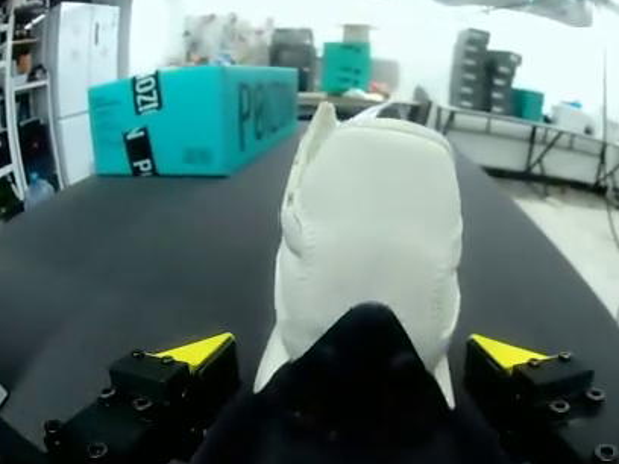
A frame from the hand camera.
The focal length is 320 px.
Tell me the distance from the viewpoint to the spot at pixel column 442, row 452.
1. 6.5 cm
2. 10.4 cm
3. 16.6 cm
2
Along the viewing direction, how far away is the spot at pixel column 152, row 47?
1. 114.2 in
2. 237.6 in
1
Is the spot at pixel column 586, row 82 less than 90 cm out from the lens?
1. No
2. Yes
1
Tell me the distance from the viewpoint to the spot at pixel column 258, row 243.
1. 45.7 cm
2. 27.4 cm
2
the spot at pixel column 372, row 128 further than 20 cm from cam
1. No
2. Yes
1
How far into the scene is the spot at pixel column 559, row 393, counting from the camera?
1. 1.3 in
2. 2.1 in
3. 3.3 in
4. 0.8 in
2
